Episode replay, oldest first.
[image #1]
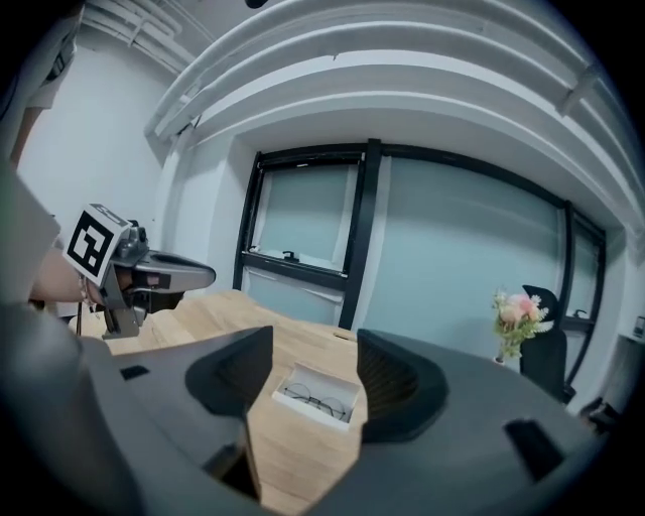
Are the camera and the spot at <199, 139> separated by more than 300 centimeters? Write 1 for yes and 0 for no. 0
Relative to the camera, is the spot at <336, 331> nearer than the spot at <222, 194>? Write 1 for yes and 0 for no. 1
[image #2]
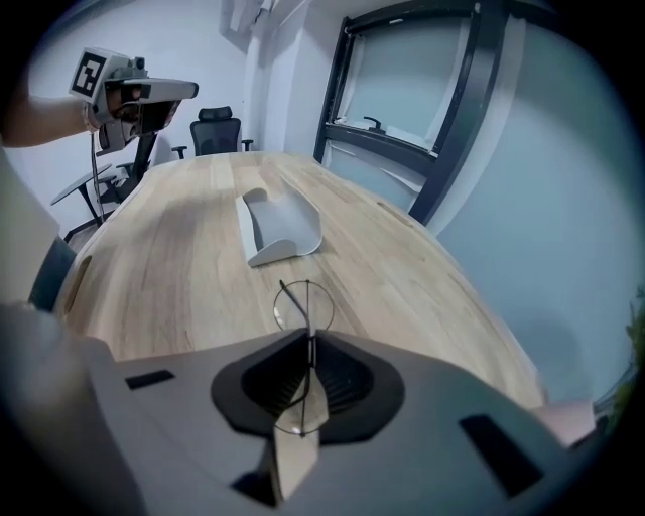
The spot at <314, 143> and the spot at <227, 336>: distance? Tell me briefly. It's about 130 centimeters.
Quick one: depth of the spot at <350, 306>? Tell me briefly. 16 centimeters from the camera.
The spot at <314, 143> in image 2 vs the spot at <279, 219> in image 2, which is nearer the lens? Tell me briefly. Going with the spot at <279, 219> in image 2.
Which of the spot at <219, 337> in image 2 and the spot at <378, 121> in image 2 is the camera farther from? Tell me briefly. Probably the spot at <378, 121> in image 2.
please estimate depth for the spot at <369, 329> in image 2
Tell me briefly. Maybe 15 centimeters.
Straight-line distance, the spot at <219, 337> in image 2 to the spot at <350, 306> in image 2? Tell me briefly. Looks like 14 centimeters.
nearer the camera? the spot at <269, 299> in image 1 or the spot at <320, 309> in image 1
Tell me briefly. The spot at <320, 309> in image 1.
